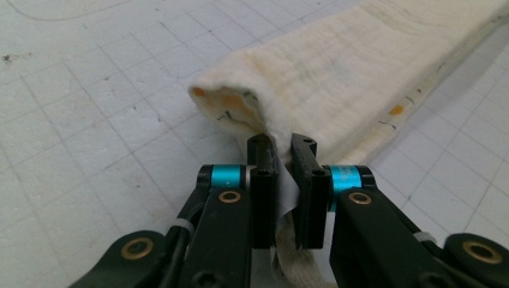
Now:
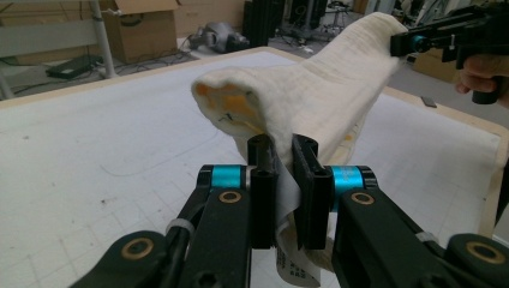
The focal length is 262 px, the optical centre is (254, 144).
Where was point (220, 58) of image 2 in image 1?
out of view
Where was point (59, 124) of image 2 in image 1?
out of view
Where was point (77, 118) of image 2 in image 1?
out of view
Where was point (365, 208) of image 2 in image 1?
on the gripper
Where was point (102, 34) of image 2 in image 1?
out of view
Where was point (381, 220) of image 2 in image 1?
on the gripper
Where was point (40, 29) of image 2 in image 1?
out of view
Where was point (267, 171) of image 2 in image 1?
on the gripper
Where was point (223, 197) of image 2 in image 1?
on the gripper
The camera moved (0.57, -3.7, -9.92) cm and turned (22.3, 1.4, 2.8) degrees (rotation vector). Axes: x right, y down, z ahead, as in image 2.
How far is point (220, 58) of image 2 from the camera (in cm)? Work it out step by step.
In image 1: out of view, so can't triangulate
Estimated depth ≈ 59.4 cm
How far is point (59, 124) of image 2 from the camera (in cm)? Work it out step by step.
In image 1: out of view, so can't triangulate
Estimated depth ≈ 33.0 cm
